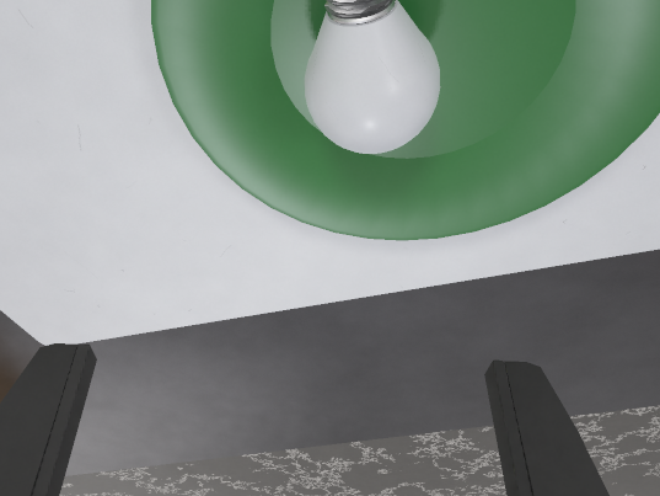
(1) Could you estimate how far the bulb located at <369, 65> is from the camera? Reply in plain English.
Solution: Estimated at 21.0 centimetres.
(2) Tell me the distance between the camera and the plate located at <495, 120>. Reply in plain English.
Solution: Around 28.3 centimetres.
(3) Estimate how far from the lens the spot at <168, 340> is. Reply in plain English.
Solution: 44.3 centimetres or so.
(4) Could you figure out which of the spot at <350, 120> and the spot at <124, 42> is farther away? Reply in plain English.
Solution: The spot at <124, 42> is deeper.
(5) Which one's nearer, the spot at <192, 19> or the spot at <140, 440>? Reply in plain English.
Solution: The spot at <192, 19> is the nearer one.
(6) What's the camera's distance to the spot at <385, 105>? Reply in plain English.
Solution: The camera is 21.5 centimetres from the spot at <385, 105>.
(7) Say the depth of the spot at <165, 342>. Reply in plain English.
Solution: It's about 44.6 centimetres away.
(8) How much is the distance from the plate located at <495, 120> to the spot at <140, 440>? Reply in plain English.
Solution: It comes to 47.6 centimetres.
